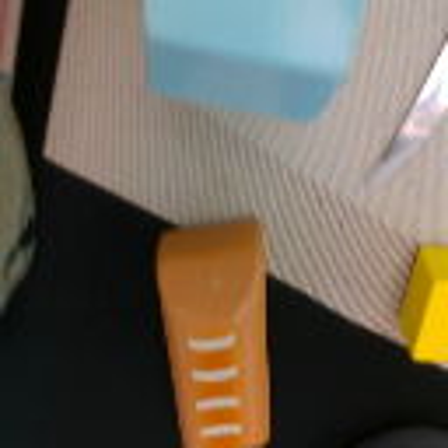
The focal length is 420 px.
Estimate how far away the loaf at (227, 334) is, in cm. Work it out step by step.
Real size ≈ 4.4 cm
Edge pixels: (167, 336), (265, 333)
Size in pixels = √((265 − 167)² + (336 − 333)²) = 98 px
Depth = focal length × real size / size in pixels = 420 × 4.4 / 98 = 18.9 cm
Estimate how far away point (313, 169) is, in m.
0.18
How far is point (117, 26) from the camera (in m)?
0.16
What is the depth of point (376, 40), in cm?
15.9
